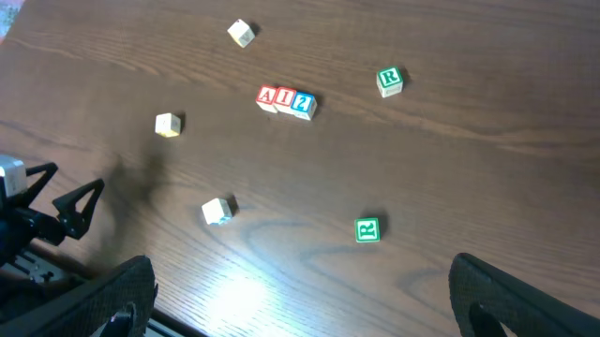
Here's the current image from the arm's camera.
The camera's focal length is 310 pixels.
* **the block at column 390, row 80 width, estimated:** 3.4 centimetres
